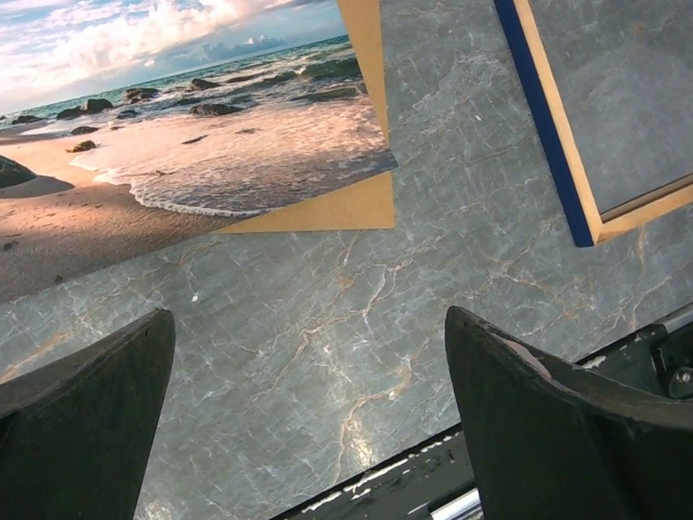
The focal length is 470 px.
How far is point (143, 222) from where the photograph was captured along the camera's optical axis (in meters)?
0.29

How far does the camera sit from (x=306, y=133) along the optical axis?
336 mm

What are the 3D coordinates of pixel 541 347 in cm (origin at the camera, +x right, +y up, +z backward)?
(16.3, -7.3, -40.4)

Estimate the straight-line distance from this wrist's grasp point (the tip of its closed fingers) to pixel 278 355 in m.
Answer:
0.19

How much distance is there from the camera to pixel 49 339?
274 mm

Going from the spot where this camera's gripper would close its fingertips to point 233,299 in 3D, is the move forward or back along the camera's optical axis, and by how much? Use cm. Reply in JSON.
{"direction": "forward", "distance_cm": 16.7}

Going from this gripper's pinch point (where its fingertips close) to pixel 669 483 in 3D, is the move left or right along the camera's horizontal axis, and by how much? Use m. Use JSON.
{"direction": "right", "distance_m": 0.051}

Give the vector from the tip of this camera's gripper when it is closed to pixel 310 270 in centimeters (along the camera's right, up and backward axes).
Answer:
(-1.4, 1.2, -18.7)

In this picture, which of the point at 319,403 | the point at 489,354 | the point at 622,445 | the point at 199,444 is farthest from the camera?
the point at 319,403

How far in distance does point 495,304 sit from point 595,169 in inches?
6.42

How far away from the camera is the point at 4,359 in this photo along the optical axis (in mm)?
265

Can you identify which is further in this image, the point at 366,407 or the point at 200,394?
the point at 366,407

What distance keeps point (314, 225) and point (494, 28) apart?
0.782 ft

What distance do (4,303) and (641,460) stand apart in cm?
31.8

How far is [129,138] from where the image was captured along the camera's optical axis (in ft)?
0.96

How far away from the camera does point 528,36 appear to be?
39.6cm

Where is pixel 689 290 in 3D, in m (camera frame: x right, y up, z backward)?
(0.327, -0.030, -0.468)

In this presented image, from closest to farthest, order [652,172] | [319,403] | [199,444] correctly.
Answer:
[199,444] → [319,403] → [652,172]

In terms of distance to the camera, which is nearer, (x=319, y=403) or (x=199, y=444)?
(x=199, y=444)

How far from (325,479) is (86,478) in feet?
0.89

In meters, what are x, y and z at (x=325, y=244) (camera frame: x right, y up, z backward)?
(-0.016, 0.011, -0.341)

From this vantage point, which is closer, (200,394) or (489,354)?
(489,354)

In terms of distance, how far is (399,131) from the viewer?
36.8 centimetres

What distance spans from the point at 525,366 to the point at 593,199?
0.36 meters

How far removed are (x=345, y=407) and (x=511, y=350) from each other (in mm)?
252

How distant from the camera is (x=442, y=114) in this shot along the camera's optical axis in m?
0.38

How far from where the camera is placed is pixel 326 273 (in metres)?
0.34
